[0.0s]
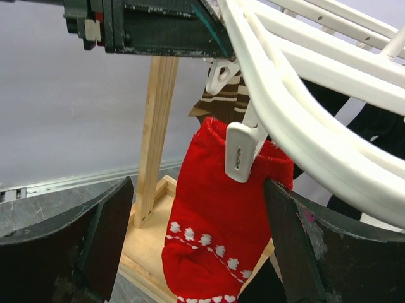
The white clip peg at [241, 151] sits 3.7 centimetres from the gripper's fingertips.
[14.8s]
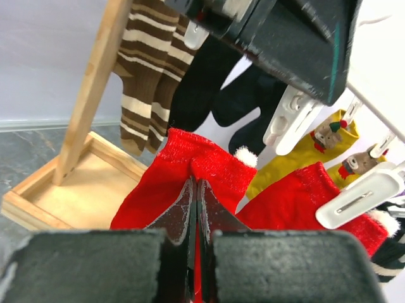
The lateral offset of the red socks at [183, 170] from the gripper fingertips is 0.8 centimetres to the left.
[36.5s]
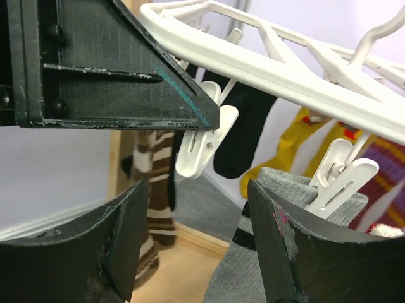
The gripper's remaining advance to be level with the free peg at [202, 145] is 0.6 centimetres.
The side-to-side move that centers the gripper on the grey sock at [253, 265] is 4.1 centimetres to the right.
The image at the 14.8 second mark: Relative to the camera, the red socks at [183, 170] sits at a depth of 14.8 centimetres.
